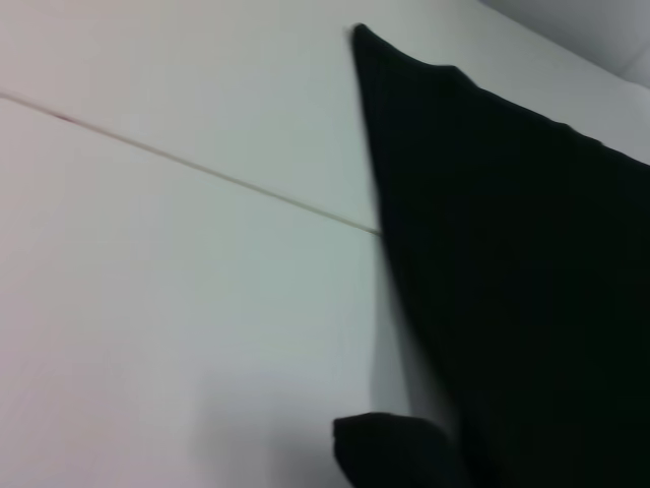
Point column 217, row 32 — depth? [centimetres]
43.5
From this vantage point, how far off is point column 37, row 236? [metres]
0.247
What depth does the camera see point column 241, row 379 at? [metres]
0.246
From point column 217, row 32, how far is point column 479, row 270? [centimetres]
24.3
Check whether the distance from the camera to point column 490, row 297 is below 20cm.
no
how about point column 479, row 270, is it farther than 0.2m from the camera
yes
